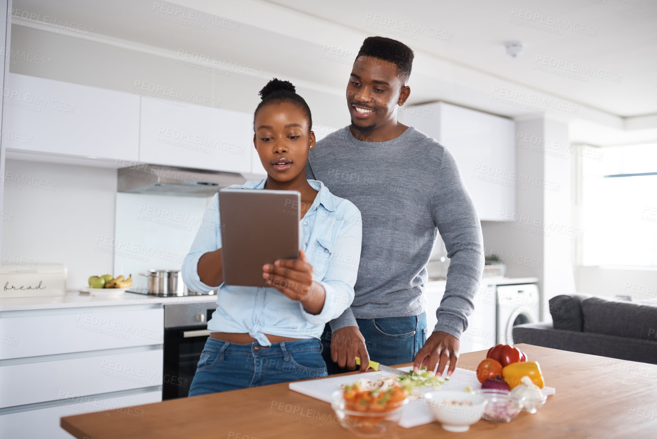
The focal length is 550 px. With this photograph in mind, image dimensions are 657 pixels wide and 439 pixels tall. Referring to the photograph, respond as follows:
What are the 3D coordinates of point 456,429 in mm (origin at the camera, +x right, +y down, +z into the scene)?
(217, 356, 925)

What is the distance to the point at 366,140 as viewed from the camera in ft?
5.67

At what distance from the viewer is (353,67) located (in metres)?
1.63

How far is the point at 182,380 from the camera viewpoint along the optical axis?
2.98 metres

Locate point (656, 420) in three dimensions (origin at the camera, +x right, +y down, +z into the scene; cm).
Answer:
(62, 38, 104)

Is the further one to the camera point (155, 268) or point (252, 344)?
point (155, 268)

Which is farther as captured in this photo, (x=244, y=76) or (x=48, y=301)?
(x=244, y=76)

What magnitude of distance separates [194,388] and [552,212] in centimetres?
465

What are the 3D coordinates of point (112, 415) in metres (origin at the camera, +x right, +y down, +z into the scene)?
(-0.38, 0.35, 0.97)

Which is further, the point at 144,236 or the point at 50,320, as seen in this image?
the point at 144,236

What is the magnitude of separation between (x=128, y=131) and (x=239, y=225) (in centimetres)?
225

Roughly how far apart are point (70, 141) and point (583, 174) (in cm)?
567

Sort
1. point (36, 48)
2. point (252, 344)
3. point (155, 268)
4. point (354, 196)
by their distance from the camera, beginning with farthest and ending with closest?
point (155, 268), point (36, 48), point (354, 196), point (252, 344)

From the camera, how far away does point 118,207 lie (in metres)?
3.44

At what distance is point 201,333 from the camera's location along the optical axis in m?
3.02

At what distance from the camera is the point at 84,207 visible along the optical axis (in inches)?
130

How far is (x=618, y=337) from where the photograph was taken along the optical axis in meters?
2.73

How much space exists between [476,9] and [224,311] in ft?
8.53

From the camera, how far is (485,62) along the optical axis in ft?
13.5

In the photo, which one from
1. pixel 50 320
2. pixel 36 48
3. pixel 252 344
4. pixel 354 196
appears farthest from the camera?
pixel 36 48

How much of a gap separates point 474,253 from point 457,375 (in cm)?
36

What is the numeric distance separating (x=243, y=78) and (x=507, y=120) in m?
2.67

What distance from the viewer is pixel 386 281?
63.0 inches
